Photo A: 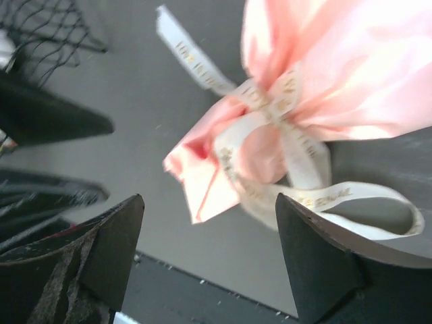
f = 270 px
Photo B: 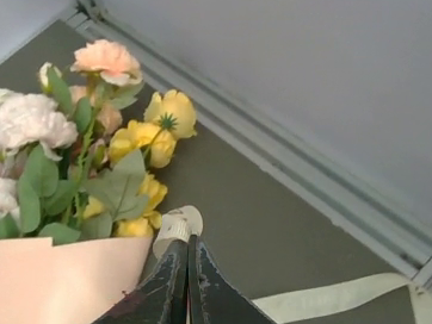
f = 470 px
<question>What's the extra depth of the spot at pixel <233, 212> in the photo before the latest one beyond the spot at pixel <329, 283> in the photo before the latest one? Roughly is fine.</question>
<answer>23 cm</answer>
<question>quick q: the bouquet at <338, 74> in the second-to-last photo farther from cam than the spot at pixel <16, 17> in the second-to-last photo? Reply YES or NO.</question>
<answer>NO</answer>
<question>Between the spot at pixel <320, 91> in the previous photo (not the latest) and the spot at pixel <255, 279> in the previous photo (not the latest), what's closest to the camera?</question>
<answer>The spot at pixel <320, 91> in the previous photo (not the latest)</answer>
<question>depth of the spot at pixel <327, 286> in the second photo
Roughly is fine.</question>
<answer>42 cm</answer>
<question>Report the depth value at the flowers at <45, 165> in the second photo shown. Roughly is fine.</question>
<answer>44 cm</answer>
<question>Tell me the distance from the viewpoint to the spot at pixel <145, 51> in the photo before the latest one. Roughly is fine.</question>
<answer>34 cm</answer>
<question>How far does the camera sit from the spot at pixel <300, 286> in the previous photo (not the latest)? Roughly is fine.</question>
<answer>11 cm</answer>
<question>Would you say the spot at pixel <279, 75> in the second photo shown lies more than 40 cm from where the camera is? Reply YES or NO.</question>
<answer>YES</answer>
